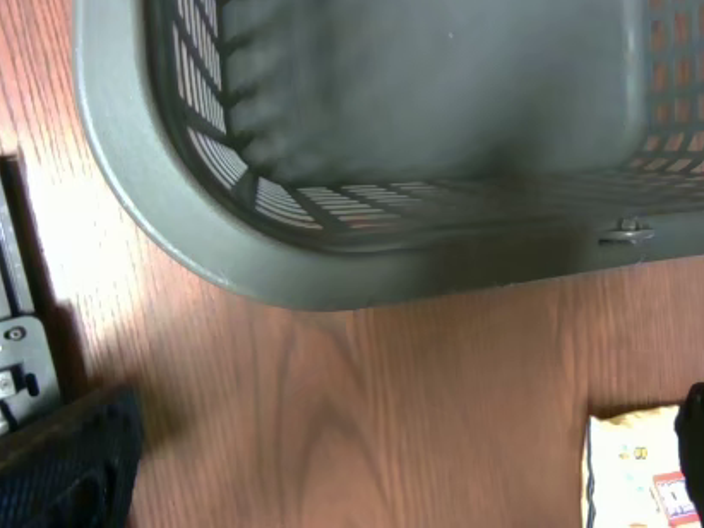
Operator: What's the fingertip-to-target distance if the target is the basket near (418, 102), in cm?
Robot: 35.8
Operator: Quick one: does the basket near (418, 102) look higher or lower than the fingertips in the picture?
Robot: higher
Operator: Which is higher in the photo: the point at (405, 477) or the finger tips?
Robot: the finger tips
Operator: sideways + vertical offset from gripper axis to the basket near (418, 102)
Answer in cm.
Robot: 1.1 right / 3.5 down
